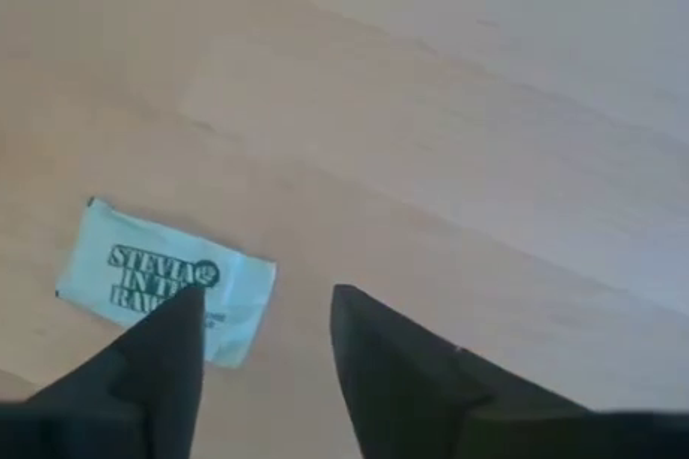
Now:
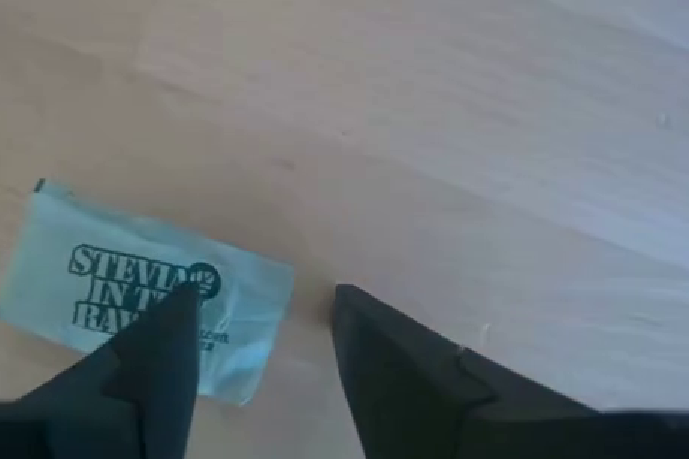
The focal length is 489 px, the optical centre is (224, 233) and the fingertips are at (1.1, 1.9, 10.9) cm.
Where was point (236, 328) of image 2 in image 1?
[231, 310]
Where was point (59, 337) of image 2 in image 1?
[101, 311]
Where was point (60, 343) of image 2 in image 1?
[102, 315]
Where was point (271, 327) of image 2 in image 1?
[258, 309]
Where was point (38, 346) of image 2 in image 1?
[88, 317]
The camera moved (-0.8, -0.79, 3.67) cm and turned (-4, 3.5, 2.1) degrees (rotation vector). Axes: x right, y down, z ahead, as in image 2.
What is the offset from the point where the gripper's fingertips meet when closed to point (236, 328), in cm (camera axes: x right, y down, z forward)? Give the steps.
Same point in image 1: (231, 310)
Lens distortion: small
Corrected for the turn = (231, 310) rotated by (4, -3.5, -2.1) degrees = (203, 276)
Parallax in y = 276 - 328 = -52 px
Pixels from centre = 276 - 233 = 43 px
Depth = (focal length × move down - pixels from centre × move ahead) / parallax = (489 × (-0.79) - 43 × 3.67) / (-52) = (-386.31 - 157.81) / (-52) = -544.12 / (-52) = 10.5 cm
Right of the camera = (x - centre x) × depth / focal length = (236 - 224) × 10.5 / 489 = 0.3 cm
Down from the camera = (y - centre y) × depth / focal length = (328 - 233) × 10.5 / 489 = 2.0 cm
From the fingertips = (right, down, depth) - fingertips = (0.3, 2.0, 10.5) - (1.1, 1.9, 10.9) = (-0.8, 0.1, -0.4) cm
Is that point where the fingertips would close? yes
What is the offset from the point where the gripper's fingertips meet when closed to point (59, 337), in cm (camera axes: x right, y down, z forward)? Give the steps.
Same point in image 1: (101, 311)
Lens distortion: small
Corrected for the turn = (101, 311) rotated by (4, -3.5, -2.1) degrees = (72, 282)
Parallax in y = 282 - 337 = -55 px
Pixels from centre = 282 - 233 = 49 px
Depth = (focal length × move down - pixels from centre × move ahead) / parallax = (489 × (-0.79) - 49 × 3.67) / (-55) = (-386.31 - 179.83) / (-55) = -566.14 / (-55) = 10.3 cm
Right of the camera = (x - centre x) × depth / focal length = (59 - 224) × 10.3 / 489 = -3.5 cm
Down from the camera = (y - centre y) × depth / focal length = (337 - 233) × 10.3 / 489 = 2.2 cm
From the fingertips = (right, down, depth) - fingertips = (-3.5, 2.2, 10.3) - (1.1, 1.9, 10.9) = (-4.6, 0.3, -0.6) cm
Is that point where the fingertips would close? maybe
